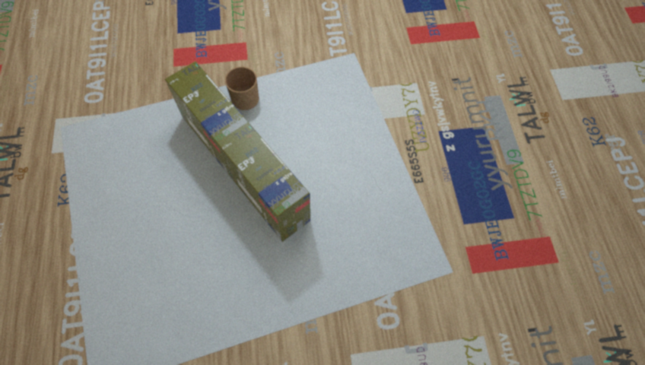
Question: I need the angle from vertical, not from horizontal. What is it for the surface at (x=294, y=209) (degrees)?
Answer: 1 degree

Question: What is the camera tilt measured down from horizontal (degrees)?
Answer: 65 degrees

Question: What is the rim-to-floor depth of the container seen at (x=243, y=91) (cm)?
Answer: 4 cm

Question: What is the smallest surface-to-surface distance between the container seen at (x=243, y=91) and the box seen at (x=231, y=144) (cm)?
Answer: 2 cm

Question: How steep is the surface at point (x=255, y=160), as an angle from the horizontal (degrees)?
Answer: 0 degrees

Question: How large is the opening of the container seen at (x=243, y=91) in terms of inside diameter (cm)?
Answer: 4 cm

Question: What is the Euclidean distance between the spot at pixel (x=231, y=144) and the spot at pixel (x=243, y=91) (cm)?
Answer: 11 cm

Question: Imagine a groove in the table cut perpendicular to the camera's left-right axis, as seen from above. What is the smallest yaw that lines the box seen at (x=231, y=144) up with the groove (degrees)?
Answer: 41 degrees

